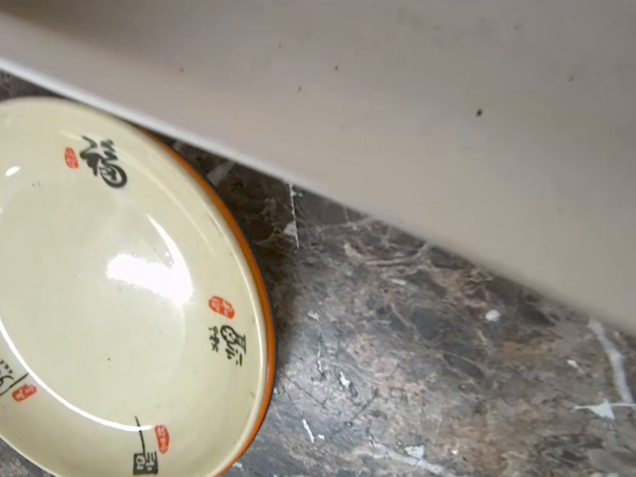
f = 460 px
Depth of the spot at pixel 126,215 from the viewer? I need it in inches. 6.5in
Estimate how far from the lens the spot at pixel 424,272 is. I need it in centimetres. 16.5cm
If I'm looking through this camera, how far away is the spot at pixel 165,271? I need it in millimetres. 170mm
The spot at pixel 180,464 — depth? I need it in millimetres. 179mm
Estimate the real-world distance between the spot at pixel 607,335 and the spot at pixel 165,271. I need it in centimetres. 15.1cm
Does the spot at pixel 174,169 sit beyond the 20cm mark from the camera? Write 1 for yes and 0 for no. 0
